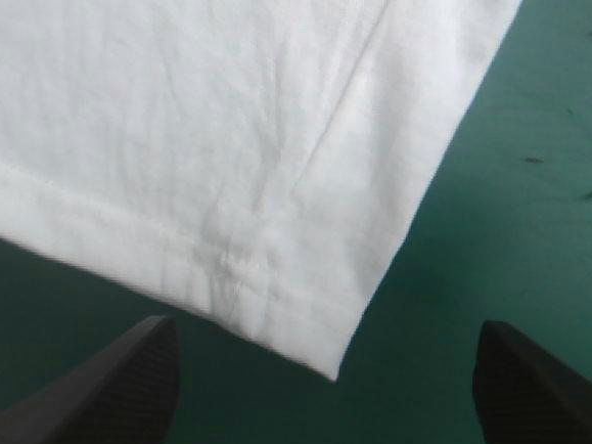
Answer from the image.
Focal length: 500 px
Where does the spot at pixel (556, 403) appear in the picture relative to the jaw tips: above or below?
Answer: Below.
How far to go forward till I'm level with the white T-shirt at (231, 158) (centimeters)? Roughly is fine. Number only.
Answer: 3
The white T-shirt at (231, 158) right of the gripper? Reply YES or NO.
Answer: NO.
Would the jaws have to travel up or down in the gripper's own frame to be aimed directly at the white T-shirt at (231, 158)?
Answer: up
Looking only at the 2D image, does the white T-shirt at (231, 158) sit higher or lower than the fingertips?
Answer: Higher.
